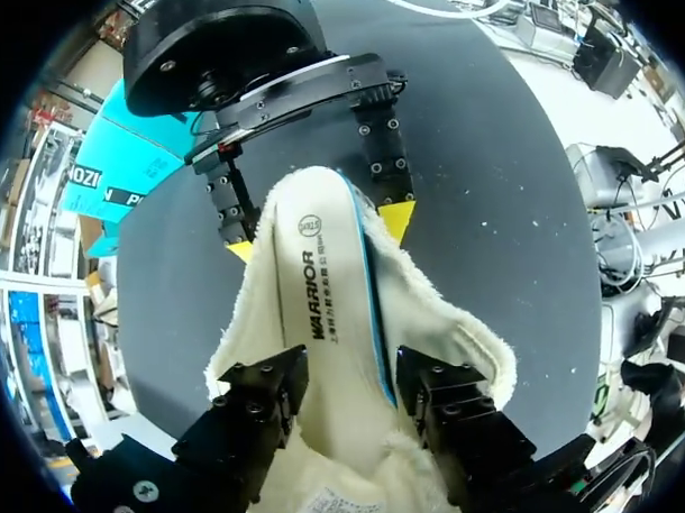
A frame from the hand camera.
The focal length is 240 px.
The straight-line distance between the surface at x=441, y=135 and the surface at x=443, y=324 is 14.9 centimetres.
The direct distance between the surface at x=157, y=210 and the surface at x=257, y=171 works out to 17.0 centimetres.
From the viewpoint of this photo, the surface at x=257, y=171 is 19.7 centimetres away.
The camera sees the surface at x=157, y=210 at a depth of 23.6 centimetres.
